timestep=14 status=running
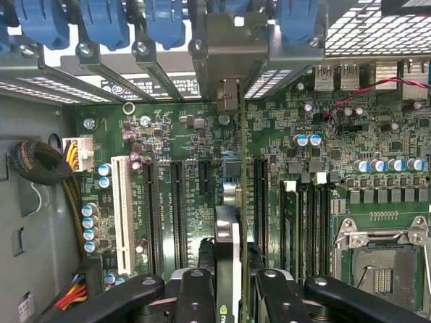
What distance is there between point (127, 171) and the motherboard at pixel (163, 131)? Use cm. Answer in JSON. {"value_cm": 3.9}
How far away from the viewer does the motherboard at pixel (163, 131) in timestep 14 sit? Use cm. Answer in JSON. {"value_cm": 21.2}
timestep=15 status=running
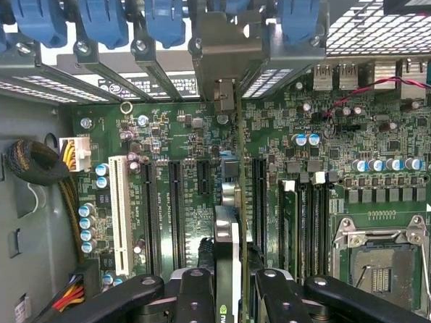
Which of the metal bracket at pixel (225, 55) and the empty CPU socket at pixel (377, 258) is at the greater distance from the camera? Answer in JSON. {"value": "empty CPU socket"}
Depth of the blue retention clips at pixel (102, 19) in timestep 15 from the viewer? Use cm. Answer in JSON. {"value_cm": 8.6}
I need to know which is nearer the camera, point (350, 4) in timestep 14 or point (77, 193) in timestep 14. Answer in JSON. {"value": "point (350, 4) in timestep 14"}
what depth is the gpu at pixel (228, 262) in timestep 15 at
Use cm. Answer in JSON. {"value_cm": 12.8}
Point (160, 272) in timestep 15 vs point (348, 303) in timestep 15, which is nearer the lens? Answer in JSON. {"value": "point (348, 303) in timestep 15"}
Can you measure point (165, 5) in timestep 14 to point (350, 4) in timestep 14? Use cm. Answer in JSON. {"value_cm": 6.7}
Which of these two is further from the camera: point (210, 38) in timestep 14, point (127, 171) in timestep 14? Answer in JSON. {"value": "point (127, 171) in timestep 14"}
